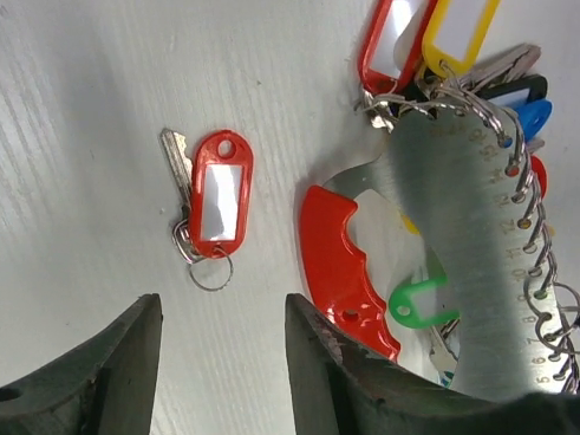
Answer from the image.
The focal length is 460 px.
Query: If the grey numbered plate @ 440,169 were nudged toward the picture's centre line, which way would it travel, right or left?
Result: left
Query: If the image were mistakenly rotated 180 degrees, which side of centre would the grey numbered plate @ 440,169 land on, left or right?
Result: left
